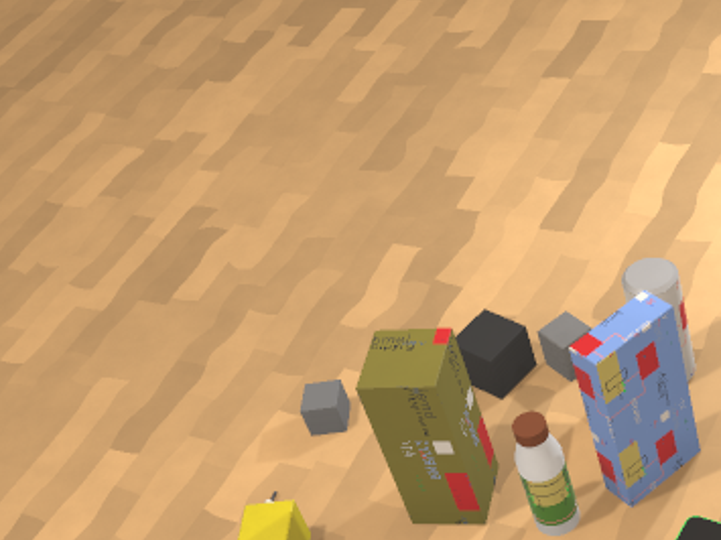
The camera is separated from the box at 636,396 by 114 centimetres.
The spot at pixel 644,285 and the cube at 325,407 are 35 centimetres apart.
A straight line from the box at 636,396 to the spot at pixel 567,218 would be 44 centimetres long.
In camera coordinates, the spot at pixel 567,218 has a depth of 155 centimetres.
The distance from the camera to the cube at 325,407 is 137 centimetres.
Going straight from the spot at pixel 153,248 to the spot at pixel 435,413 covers 70 centimetres.
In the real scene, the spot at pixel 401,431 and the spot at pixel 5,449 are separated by 56 centimetres, point to point.
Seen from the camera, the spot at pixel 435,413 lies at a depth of 115 centimetres.
